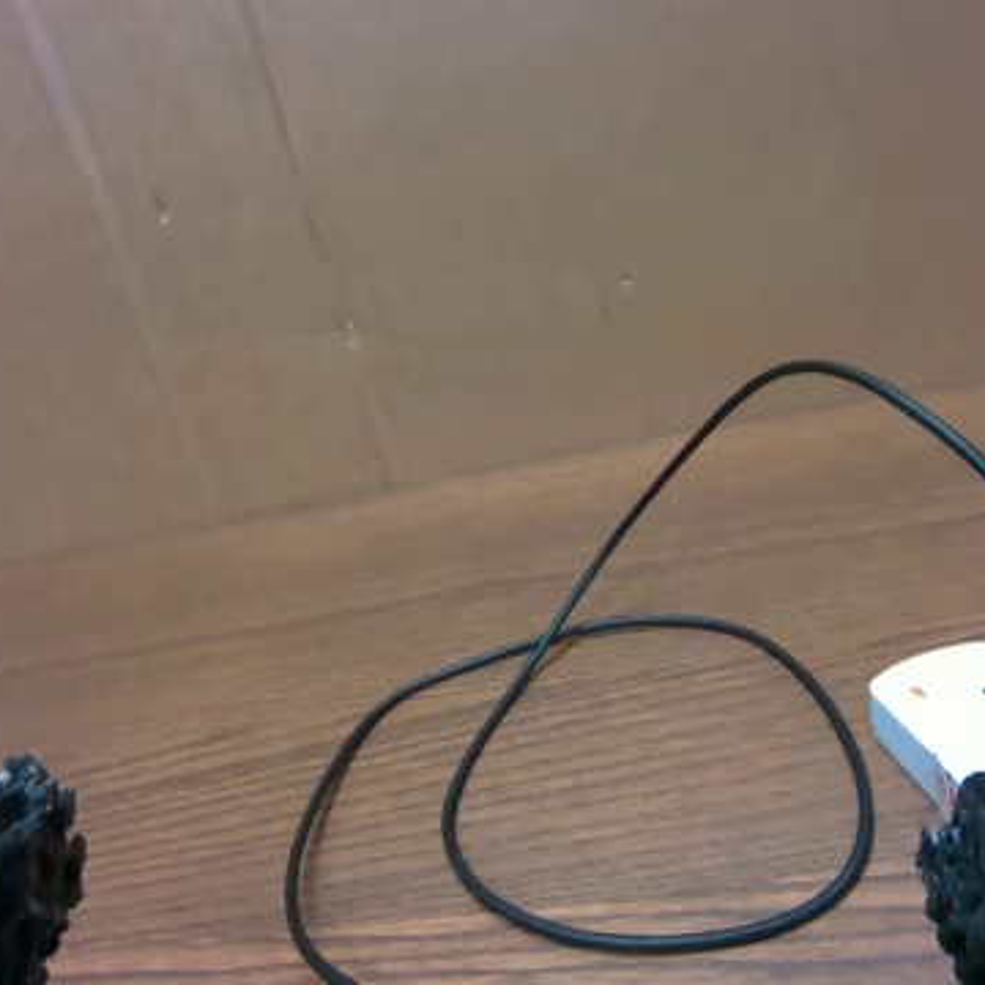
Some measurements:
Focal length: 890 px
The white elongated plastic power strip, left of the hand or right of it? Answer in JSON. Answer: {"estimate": "right"}
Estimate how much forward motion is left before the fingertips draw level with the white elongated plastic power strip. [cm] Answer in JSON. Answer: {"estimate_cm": 17}
